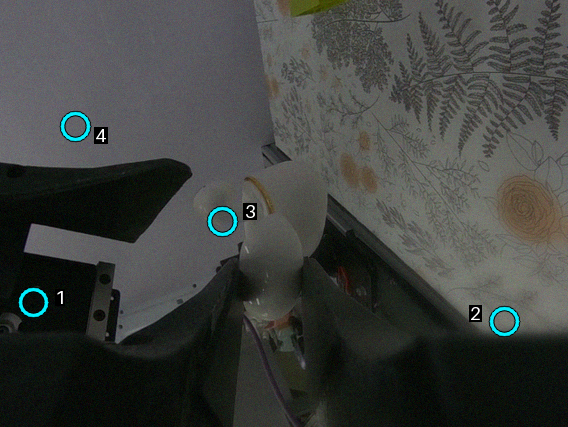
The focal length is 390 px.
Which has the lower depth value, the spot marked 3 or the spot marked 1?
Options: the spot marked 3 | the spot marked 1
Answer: the spot marked 3
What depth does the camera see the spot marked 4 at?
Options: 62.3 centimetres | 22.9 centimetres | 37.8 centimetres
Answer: 62.3 centimetres
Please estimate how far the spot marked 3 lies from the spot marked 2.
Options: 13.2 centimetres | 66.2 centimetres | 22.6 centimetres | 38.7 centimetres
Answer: 22.6 centimetres
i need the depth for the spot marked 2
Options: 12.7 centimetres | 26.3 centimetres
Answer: 26.3 centimetres
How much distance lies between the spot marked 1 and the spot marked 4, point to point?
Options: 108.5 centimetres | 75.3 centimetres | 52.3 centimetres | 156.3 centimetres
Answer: 52.3 centimetres
